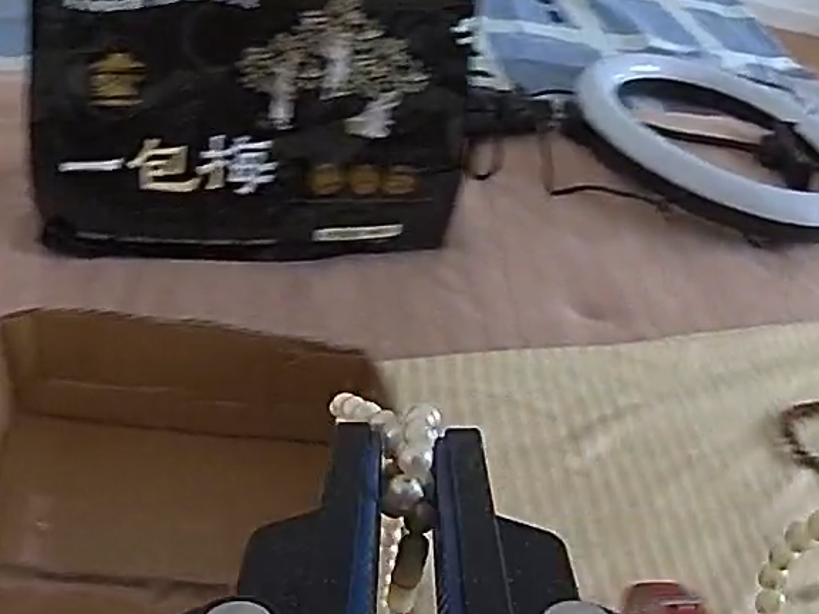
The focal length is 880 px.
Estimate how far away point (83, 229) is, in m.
0.450
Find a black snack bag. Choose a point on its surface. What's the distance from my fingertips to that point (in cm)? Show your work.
Where the fingertips would meet: at (397, 460), depth ~ 13.1 cm
Black snack bag: at (211, 112), depth ~ 44.3 cm
Forward = object depth - fingertip depth = 44.3 - 13.1 = 31.2 cm
Right of the fingertips ~ -9.7 cm
Down from the fingertips ~ -9.6 cm
Straight-line distance = sqrt(forward**2 + right**2 + down**2) = sqrt(31.2**2 + (-9.7)**2 + (-9.6)**2) = 34.1 cm
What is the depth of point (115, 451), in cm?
35.5
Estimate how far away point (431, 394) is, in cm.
42.0
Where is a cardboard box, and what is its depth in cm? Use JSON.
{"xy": [100, 465], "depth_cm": 34.8}
